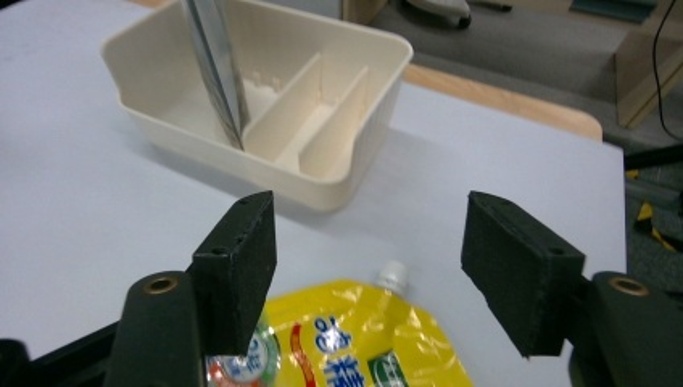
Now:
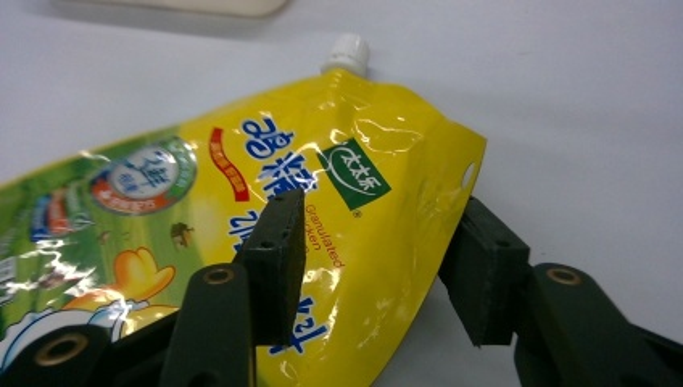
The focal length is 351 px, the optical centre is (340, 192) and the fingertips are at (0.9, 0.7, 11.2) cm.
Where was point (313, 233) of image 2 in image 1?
out of view
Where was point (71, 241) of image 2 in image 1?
out of view
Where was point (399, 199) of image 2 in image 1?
out of view
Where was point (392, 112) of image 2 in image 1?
[421, 334]
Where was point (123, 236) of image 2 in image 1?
out of view
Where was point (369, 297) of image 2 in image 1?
out of view
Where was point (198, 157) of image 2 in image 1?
[282, 347]
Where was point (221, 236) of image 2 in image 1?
out of view
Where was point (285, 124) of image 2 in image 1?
[345, 326]
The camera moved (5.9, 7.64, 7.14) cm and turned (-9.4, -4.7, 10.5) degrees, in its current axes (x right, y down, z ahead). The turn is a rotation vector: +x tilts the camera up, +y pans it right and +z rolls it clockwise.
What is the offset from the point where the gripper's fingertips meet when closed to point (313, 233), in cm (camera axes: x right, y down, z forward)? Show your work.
Same point in image 1: out of view, so can't triangulate
Estimated depth ≈ 13.8 cm
Right of the camera = (x - centre x) · depth / focal length = (313 - 340) · 13.8 / 351 = -1.1 cm
Down from the camera = (y - centre y) · depth / focal length = (233 - 192) · 13.8 / 351 = 1.6 cm
Offset = (right, down, depth) - fingertips = (-1.1, 1.6, 13.8) - (0.9, 0.7, 11.2) = (-2.0, 0.9, 2.6) cm
Would closing now pinch that exact spot? no
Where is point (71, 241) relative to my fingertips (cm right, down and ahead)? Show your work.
Same point in image 1: out of view, so can't triangulate
Estimated depth ≈ 13.4 cm
Right of the camera = (x - centre x) · depth / focal length = (71 - 340) · 13.4 / 351 = -10.3 cm
Down from the camera = (y - centre y) · depth / focal length = (241 - 192) · 13.4 / 351 = 1.9 cm
Offset = (right, down, depth) - fingertips = (-10.3, 1.9, 13.4) - (0.9, 0.7, 11.2) = (-11.2, 1.2, 2.2) cm
Would closing now pinch that exact spot? no
